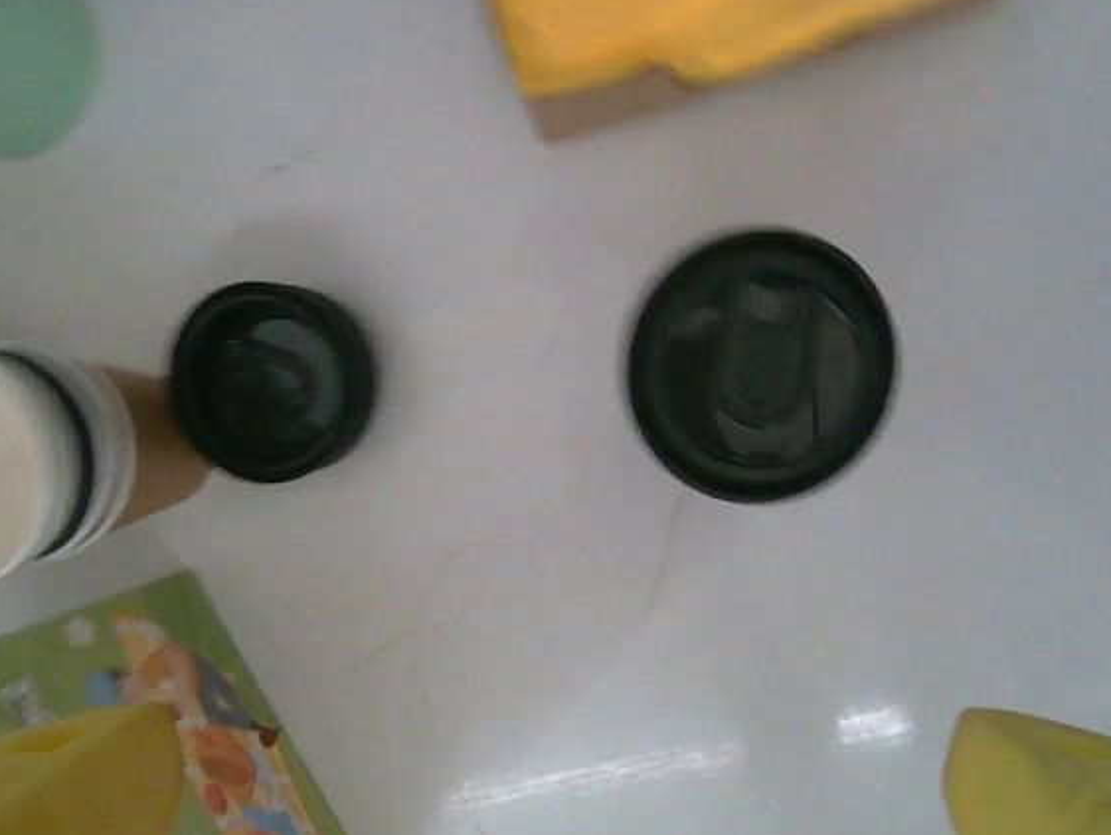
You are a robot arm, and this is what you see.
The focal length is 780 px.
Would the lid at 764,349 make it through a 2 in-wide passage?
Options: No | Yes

No

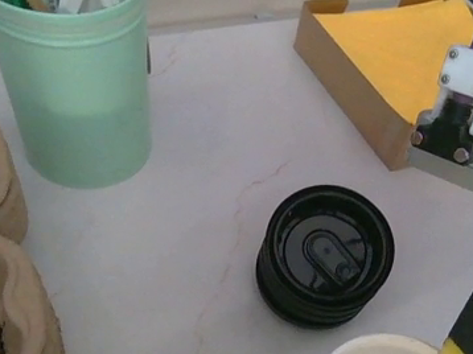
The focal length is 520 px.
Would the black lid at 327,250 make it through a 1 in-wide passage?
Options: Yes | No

No

